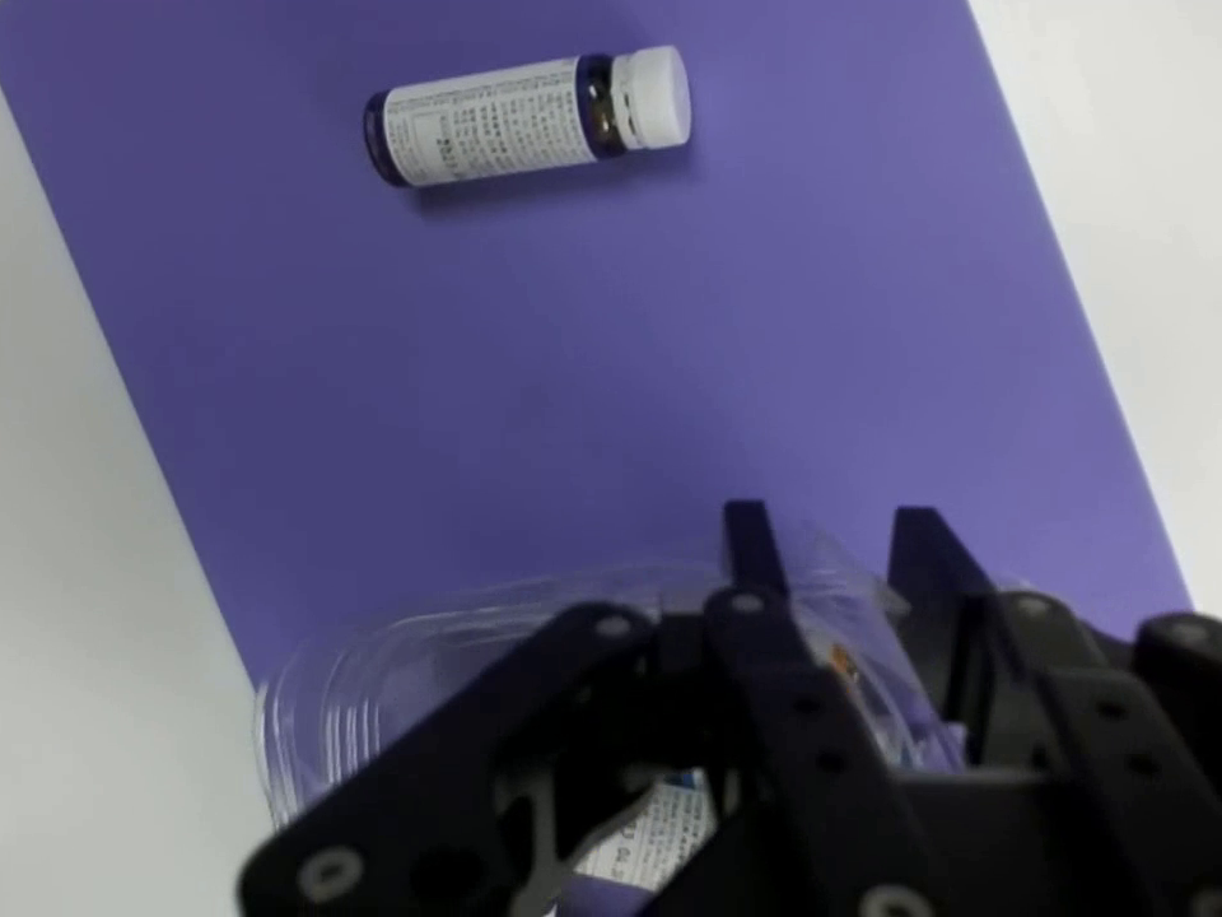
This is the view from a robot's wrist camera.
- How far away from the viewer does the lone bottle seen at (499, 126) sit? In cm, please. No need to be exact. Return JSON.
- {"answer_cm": 22}
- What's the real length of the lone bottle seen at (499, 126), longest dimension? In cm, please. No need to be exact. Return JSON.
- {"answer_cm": 8}
